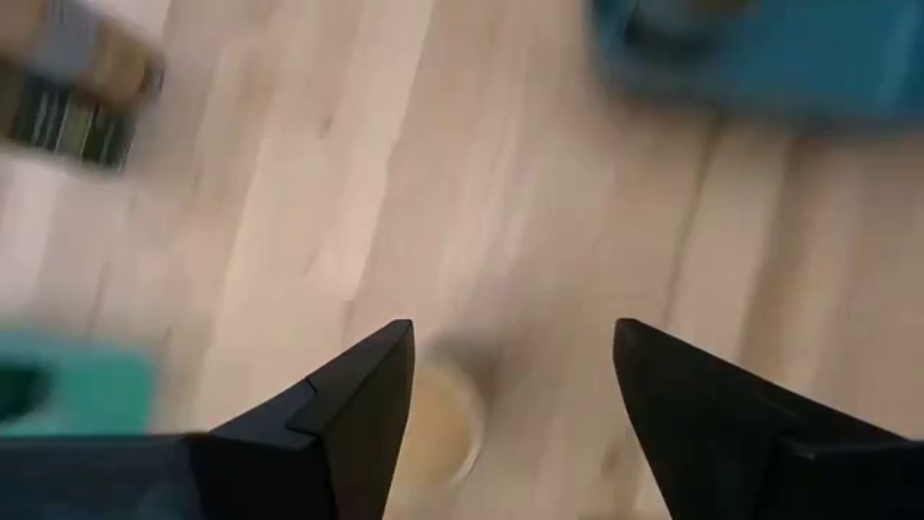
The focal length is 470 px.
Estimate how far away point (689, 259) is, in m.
0.285
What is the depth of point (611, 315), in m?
0.289
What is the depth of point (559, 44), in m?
0.300
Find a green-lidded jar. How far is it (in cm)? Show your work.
Pixel: (55, 120)
Opposite edges: (50, 151), (71, 86)
Size in pixels = sqrt((71 - 50)^2 + (151 - 86)^2) = 68 px
Actual size ≈ 4.2 cm
Distance = focal length * actual size / size in pixels = 470 * 4.2 / 68 = 29.0 cm
